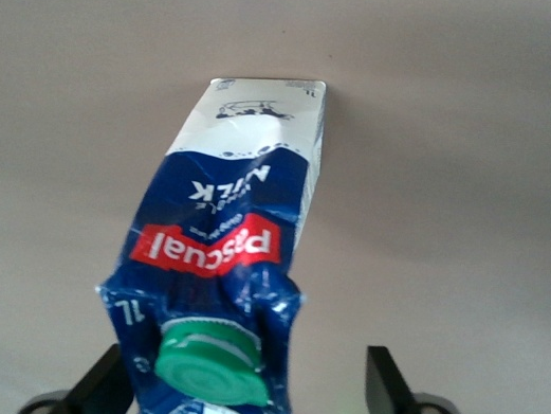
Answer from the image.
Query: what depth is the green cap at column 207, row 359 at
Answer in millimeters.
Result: 112
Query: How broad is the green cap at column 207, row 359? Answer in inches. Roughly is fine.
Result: 1
